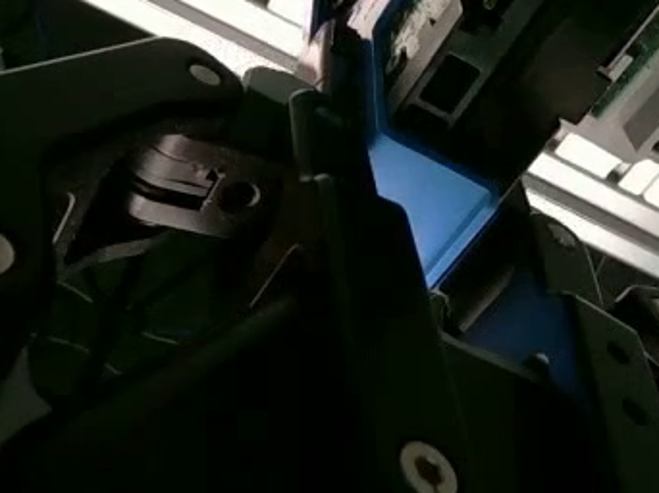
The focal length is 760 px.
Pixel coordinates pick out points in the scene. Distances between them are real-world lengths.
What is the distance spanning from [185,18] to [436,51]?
24.3 cm

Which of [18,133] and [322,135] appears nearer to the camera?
[18,133]

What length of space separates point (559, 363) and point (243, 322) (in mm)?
42

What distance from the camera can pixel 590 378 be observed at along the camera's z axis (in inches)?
3.65

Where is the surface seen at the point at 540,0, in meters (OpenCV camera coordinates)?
(0.033, -0.038, 0.116)

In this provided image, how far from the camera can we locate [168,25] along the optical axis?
13.45 inches

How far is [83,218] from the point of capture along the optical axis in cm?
10.1

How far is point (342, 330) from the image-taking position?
79mm

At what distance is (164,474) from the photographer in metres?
0.07

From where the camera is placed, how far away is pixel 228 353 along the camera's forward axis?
3.14 inches

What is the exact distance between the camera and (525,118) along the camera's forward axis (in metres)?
0.13

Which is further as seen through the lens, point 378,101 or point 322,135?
point 378,101

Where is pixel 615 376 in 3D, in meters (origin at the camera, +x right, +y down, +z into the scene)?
(0.035, 0.016, 0.094)

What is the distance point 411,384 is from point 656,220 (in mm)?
361

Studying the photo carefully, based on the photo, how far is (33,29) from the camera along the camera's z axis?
1188 millimetres

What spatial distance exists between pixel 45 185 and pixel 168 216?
0.03m

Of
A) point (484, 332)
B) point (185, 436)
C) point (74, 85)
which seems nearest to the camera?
point (185, 436)

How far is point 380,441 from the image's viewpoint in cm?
6.9

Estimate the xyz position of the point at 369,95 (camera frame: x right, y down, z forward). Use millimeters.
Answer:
(7, -27, 134)

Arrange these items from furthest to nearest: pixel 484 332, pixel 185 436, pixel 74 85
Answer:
pixel 484 332 → pixel 74 85 → pixel 185 436

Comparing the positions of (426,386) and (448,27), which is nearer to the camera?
(426,386)

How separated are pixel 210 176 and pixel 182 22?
0.26m
